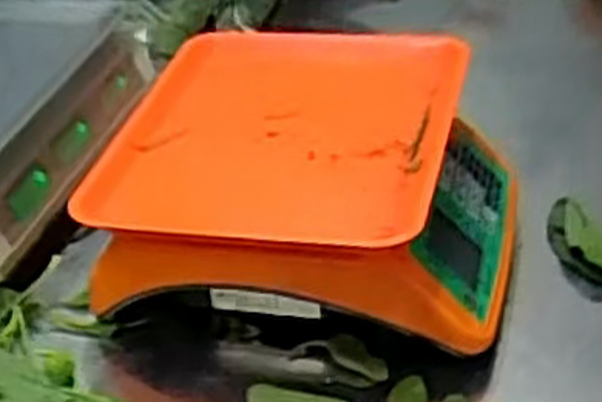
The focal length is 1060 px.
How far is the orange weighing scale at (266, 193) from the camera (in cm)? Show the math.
Edge pixels: (69, 199), (517, 196)
Physical size ≈ 32.9 cm
Size in pixels = √((517 − 69)² + (199 − 196)²) = 448 px
Distance = focal length × physical size / size in pixels = 1060 × 32.9 / 448 = 77.8 cm
